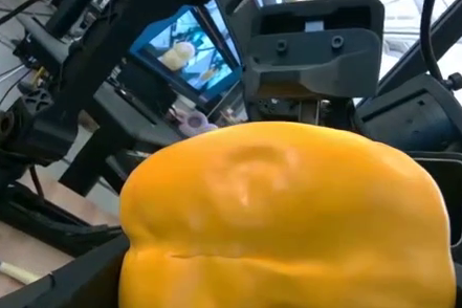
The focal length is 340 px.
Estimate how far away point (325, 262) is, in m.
0.067
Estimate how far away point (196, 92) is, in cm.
112.2
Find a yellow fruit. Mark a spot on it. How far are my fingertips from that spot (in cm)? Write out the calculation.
Where the fingertips would meet: at (256, 246), depth ≈ 11.0 cm
Yellow fruit: at (288, 275), depth ≈ 6.6 cm
Ahead = object depth − fingertip depth = 6.6 − 11.0 = -4.4 cm
Right of the fingertips ≈ 0.2 cm
Down from the fingertips ≈ -0.2 cm
Distance = √(ahead² + right² + down²) = √((-4.4)² + 0.2² + (-0.2)²) = 4.4 cm
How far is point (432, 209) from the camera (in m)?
0.067
